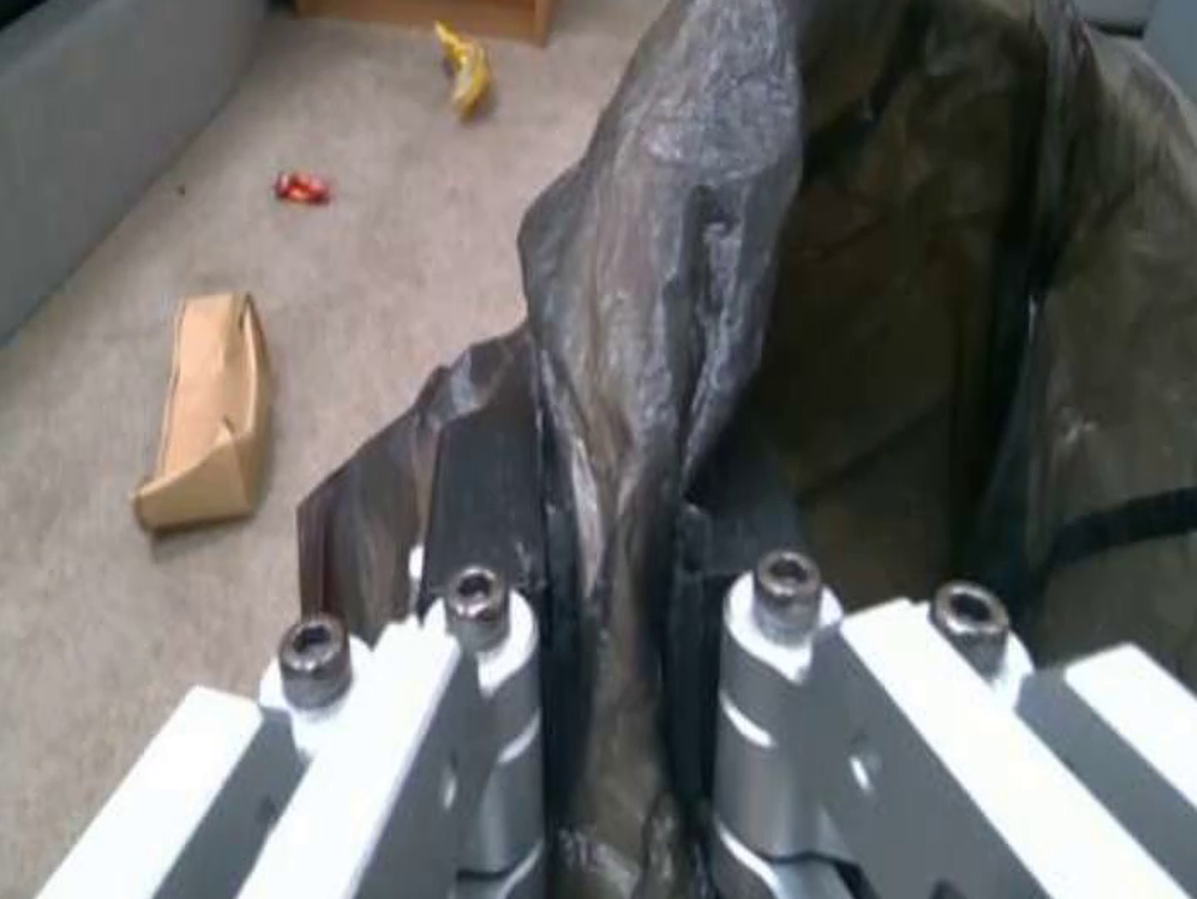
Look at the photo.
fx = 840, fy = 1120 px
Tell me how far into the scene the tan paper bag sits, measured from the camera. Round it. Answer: 66 centimetres.
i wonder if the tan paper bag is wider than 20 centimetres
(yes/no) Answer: No.
